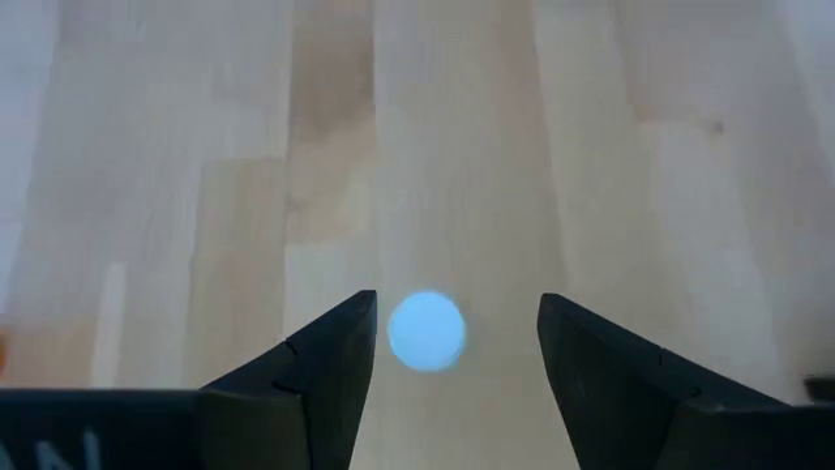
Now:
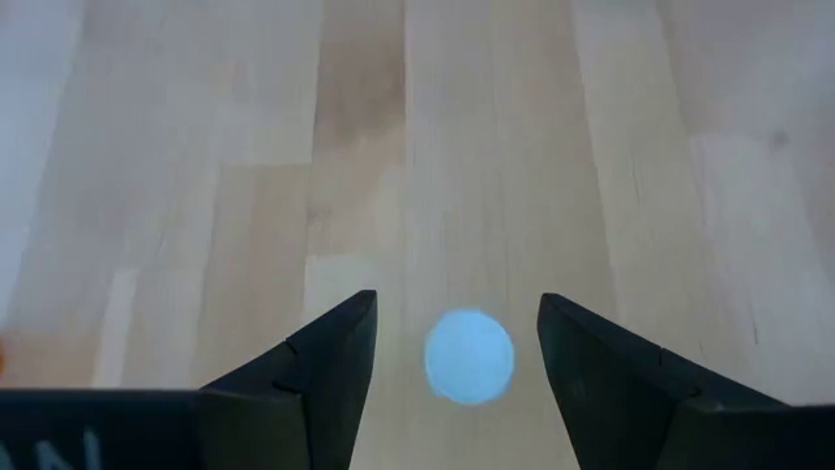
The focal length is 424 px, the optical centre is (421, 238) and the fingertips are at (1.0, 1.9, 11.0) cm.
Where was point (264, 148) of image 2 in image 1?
[241, 144]
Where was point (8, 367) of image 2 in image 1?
[10, 360]
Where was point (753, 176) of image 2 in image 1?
[693, 163]
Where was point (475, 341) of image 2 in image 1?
[433, 321]
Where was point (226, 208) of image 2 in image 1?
[208, 202]
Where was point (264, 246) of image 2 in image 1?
[245, 238]
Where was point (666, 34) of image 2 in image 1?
[617, 30]
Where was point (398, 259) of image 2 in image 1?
[368, 247]
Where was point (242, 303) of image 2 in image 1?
[227, 293]
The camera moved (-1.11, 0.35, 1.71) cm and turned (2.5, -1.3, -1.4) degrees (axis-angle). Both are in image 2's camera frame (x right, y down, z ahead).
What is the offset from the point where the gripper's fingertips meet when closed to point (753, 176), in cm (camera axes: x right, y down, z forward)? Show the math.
Match in image 1: (693, 163)
Lens distortion: small
Without the rotation = (693, 163) rotated by (-2.5, 1.3, 1.4) degrees = (707, 188)
Parallax in x = 707 - 753 = -46 px
Pixels from centre = 707 - 421 = 286 px
Depth = (focal length * move right - pixels from centre * move ahead) / parallax = (424 * (-1.11) - 286 * 1.71) / (-46) = (-470.64 - 489.06) / (-46) = -959.7 / (-46) = 20.9 cm
Right of the camera: about 16.6 cm
Down from the camera: about -3.1 cm
From the fingertips = (right, down, depth) - fingertips = (16.6, -3.1, 20.9) - (1.0, 1.9, 11.0) = (15.6, -5.0, 9.9) cm
Between the fingers? no
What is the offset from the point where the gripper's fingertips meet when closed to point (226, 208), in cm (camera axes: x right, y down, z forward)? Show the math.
Match in image 1: (208, 202)
Lens distortion: small
Without the rotation = (208, 202) rotated by (-2.5, 1.3, 1.4) degrees = (221, 216)
Parallax in y = 216 - 208 = 8 px, too small to triangulate
Depth: about 20.9 cm
Right of the camera = (x - centre x) * depth / focal length = (226 - 421) * 20.9 / 424 = -9.6 cm
Down from the camera = (y - centre y) * depth / focal length = (208 - 238) * 20.9 / 424 = -1.5 cm
From the fingertips = (right, down, depth) - fingertips = (-9.6, -1.5, 20.9) - (1.0, 1.9, 11.0) = (-10.6, -3.4, 9.9) cm
Between the fingers? no
